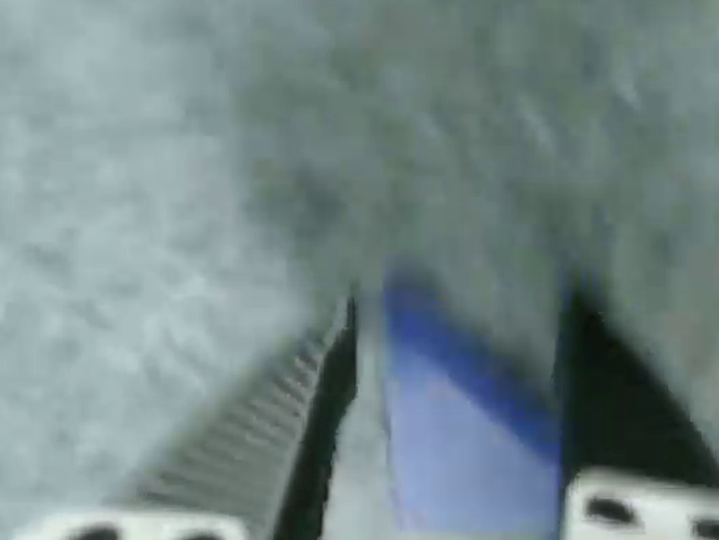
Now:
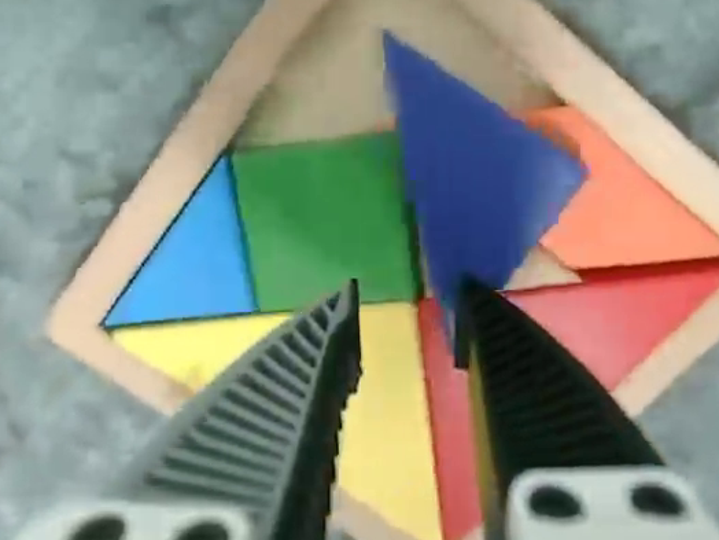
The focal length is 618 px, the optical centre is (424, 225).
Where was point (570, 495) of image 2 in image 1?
on the gripper
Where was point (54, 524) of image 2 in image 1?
on the gripper
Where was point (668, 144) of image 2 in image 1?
out of view
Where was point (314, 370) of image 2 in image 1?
on the gripper
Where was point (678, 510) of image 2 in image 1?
on the gripper
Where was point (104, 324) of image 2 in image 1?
out of view
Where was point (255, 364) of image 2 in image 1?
on the gripper
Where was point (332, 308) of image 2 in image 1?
on the gripper
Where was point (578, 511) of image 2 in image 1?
on the gripper
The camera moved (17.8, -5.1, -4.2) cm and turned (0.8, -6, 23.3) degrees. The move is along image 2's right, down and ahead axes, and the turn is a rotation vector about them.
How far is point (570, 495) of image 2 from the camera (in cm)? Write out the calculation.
In image 1: it moves with the camera, so can't triangulate
Depth by eye ≈ 7.4 cm
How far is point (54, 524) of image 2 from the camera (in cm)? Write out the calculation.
In image 1: it moves with the camera, so can't triangulate
Depth by eye ≈ 6.9 cm
